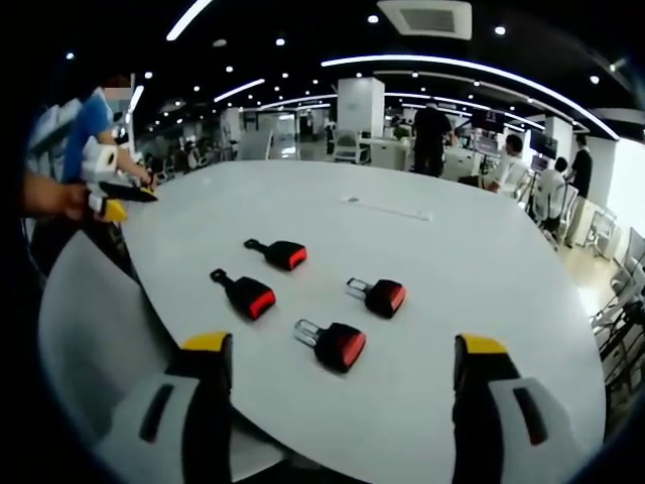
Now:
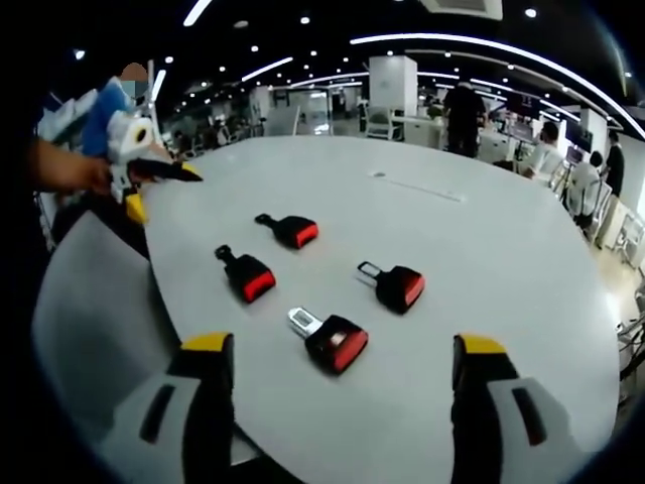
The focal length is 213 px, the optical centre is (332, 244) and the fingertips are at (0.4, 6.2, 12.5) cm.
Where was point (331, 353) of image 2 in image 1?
[338, 355]
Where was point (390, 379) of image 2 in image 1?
[389, 372]
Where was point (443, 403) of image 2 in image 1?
[444, 400]
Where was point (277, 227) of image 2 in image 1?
[268, 251]
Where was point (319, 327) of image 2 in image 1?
[324, 334]
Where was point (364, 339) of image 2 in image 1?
[363, 341]
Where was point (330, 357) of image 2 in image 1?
[336, 359]
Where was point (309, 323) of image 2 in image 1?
[314, 332]
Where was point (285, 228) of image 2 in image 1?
[277, 252]
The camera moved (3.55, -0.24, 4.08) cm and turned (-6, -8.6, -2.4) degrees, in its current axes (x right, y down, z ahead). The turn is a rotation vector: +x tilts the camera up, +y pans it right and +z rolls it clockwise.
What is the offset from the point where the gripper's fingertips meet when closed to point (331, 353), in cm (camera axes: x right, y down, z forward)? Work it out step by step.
Match in image 1: (338, 355)
Lens distortion: small
With the camera's turn undone = (338, 355) rotated by (6, 8.6, 2.4) degrees = (365, 330)
Parallax in x = 365 − 331 = 34 px
Pixels from centre = 365 − 332 = 33 px
Depth = (focal length × move right − pixels from centre × move ahead) / parallax = (213 × 3.55 − 33 × 4.08) / 34 = (756.15 − 134.64) / 34 = 621.51 / 34 = 18.3 cm
Right of the camera ≈ -0.1 cm
Down from the camera ≈ 10.3 cm
Offset = (right, down, depth) − fingertips = (-0.1, 10.3, 18.3) − (0.4, 6.2, 12.5) = (-0.5, 4.1, 5.8) cm
Between the fingers? no
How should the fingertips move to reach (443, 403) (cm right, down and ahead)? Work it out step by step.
Match in image 1: (444, 400)
Lens distortion: too large to triangulate
Depth by eye ≈ 13.8 cm
Right of the camera ≈ 10.5 cm
Down from the camera ≈ 15.0 cm
Offset = (right, down, depth) − fingertips = (10.5, 15.0, 13.8) − (0.4, 6.2, 12.5) = (10.1, 8.8, 1.3) cm
Between the fingers? no
